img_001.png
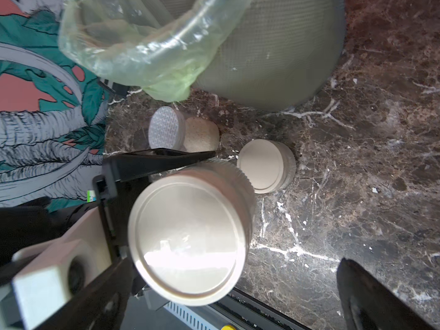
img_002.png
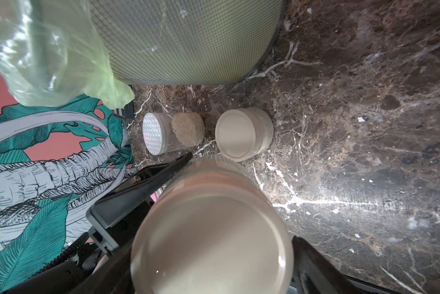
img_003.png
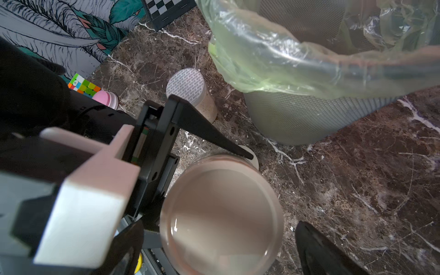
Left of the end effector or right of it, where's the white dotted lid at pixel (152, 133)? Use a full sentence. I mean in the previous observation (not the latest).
Aligning the TCP with the white dotted lid at pixel (152, 133) requires a shift to the left.

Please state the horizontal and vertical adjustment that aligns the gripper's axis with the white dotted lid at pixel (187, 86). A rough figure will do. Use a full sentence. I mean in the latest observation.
In the wrist camera view, aligning the jaws with the white dotted lid at pixel (187, 86) takes a move of 0.06 metres to the left and 0.04 metres up.

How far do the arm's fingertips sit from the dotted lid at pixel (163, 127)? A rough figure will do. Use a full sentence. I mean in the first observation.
The straight-line distance between the gripper tips and the dotted lid at pixel (163, 127) is 0.32 metres.

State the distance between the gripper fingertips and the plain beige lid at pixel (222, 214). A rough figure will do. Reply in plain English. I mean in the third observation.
Straight-line range from the fingertips to the plain beige lid at pixel (222, 214): 0.01 metres.

